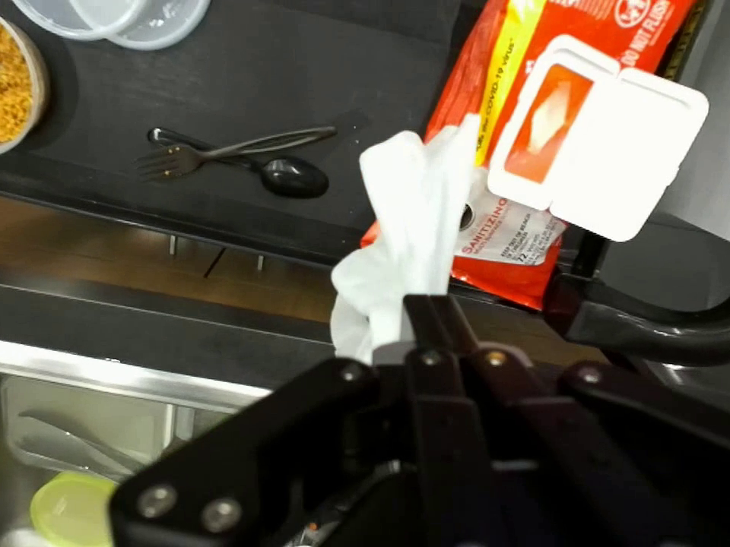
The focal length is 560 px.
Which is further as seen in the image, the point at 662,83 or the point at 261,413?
the point at 662,83

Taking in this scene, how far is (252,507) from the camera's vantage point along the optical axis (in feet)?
0.275

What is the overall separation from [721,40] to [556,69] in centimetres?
26.5

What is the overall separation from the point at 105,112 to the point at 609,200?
1.319 feet

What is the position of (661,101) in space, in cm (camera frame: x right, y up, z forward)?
(20.2, 11.8, 39.5)

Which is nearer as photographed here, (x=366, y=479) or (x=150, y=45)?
(x=366, y=479)

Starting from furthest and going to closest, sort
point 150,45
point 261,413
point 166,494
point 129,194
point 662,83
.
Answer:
point 129,194 > point 150,45 > point 662,83 > point 261,413 > point 166,494

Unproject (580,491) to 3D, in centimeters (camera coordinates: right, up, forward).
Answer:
(3.1, -3.2, 8.3)

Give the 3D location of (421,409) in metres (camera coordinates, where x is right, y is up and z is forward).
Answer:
(0.010, -0.024, 0.100)

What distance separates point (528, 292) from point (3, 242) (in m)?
0.447

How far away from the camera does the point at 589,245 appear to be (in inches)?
19.09

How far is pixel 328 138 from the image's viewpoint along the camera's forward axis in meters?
0.462

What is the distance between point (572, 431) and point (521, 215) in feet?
1.136

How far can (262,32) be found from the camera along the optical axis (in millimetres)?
433

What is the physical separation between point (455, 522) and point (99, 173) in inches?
18.84

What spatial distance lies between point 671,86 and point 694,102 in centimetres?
1.8

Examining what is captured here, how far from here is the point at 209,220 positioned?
1.598ft

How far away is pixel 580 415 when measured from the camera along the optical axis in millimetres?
101

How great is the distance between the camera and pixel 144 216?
47.9 cm

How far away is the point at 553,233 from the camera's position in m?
0.438

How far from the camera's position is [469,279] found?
46.2 centimetres

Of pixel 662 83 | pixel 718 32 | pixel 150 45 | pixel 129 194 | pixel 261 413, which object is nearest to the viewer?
pixel 261 413

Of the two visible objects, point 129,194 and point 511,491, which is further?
point 129,194
